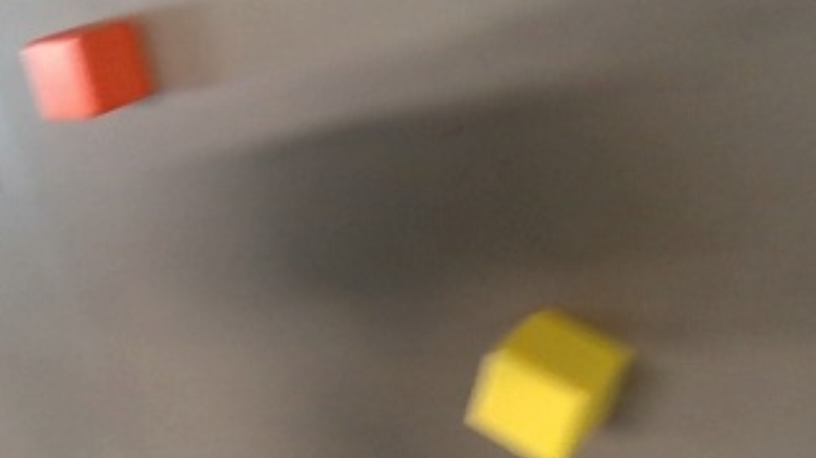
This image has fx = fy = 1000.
Does the yellow cube seen at (547, 389) need to move down or up in the image so that it reaches the orange cube seen at (91, 73)? up
is a 20 centimetres opening between the fingers wide enough for the yellow cube seen at (547, 389)? Answer yes or no. yes
To bring the yellow cube seen at (547, 389) to the orange cube seen at (91, 73), should the robot move it toward the left or the right side of the image? left
